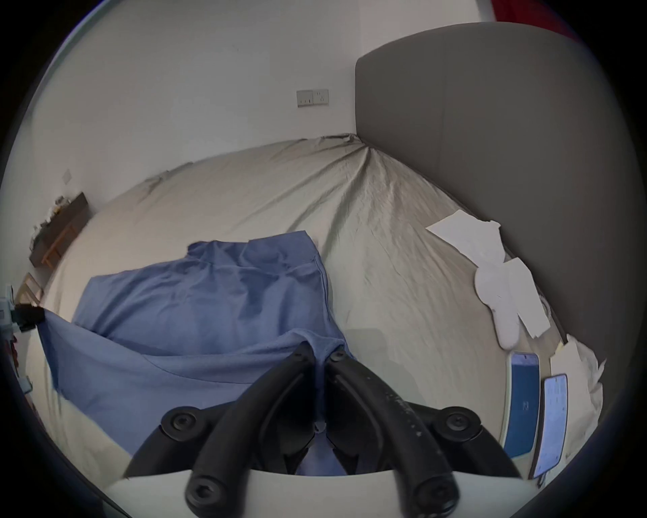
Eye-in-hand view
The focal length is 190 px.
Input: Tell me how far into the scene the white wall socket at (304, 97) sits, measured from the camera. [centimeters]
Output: 80.0 cm, roughly.
